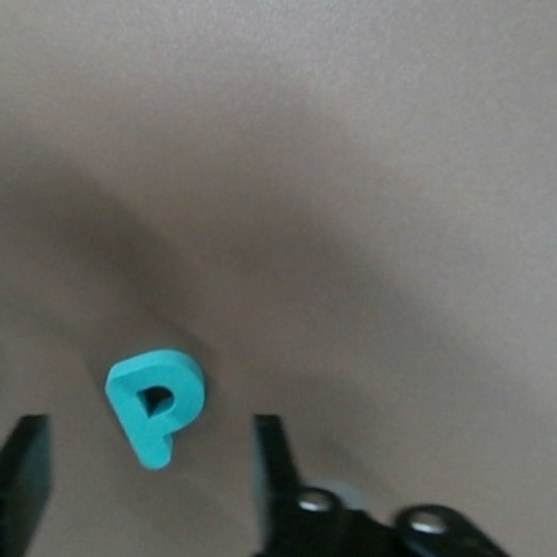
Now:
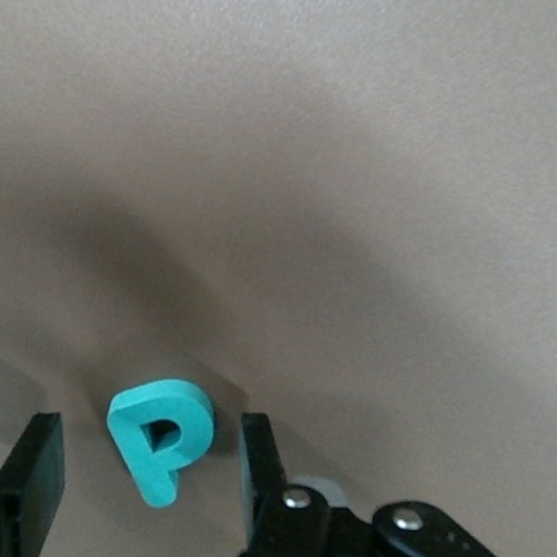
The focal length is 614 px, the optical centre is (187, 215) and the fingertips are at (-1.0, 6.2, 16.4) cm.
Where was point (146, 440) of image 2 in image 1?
[142, 406]
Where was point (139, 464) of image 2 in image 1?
[135, 429]
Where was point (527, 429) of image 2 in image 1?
[517, 423]
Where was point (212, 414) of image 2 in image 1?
[203, 382]
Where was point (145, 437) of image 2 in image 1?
[141, 403]
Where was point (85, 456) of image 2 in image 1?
[84, 422]
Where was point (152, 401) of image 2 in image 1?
[147, 369]
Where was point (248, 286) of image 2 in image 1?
[237, 273]
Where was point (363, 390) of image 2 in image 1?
[351, 376]
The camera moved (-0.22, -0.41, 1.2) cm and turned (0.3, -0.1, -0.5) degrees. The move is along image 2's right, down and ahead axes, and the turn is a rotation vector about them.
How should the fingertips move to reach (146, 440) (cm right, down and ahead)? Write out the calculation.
Match in image 1: (142, 406)
Lens distortion: small
Without the rotation = (142, 406) rotated by (-0.3, 0.1, 0.5) degrees = (141, 409)
Disparity in y = 409 − 440 = -31 px
Pixels from centre = 409 − 215 = 194 px
Depth = (focal length × move down − pixels from centre × move ahead) ÷ disparity = (614 × (-0.41) − 194 × 1.2) ÷ (-31) = (-251.74 − 232.8) ÷ (-31) = -484.54 ÷ (-31) = 15.6 cm
Right of the camera = (x − centre x) × depth ÷ focal length = (146 − 187) × 15.6 ÷ 614 = -1.0 cm
Down from the camera = (y − centre y) × depth ÷ focal length = (440 − 215) × 15.6 ÷ 614 = 5.7 cm
From the fingertips = (right, down, depth) − fingertips = (-1.0, 5.7, 15.6) − (-1.0, 6.2, 16.4) = (0.0, -0.5, -0.8) cm
If I closed now, would that point be between the fingertips? yes
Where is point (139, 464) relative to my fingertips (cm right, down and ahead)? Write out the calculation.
Match in image 1: (135, 429)
Lens distortion: small
Without the rotation = (135, 429) rotated by (-0.3, 0.1, 0.5) degrees = (134, 432)
Disparity in y = 432 − 464 = -32 px
Pixels from centre = 432 − 215 = 217 px
Depth = (focal length × move down − pixels from centre × move ahead) ÷ disparity = (614 × (-0.41) − 217 × 1.2) ÷ (-32) = (-251.74 − 260.4) ÷ (-32) = -512.14 ÷ (-32) = 16.0 cm
Right of the camera = (x − centre x) × depth ÷ focal length = (139 − 187) × 16.0 ÷ 614 = -1.3 cm
Down from the camera = (y − centre y) × depth ÷ focal length = (464 − 215) × 16.0 ÷ 614 = 6.5 cm
From the fingertips = (right, down, depth) − fingertips = (-1.3, 6.5, 16.0) − (-1.0, 6.2, 16.4) = (-0.3, 0.3, -0.4) cm
If I closed now, would that point be between the fingertips? yes
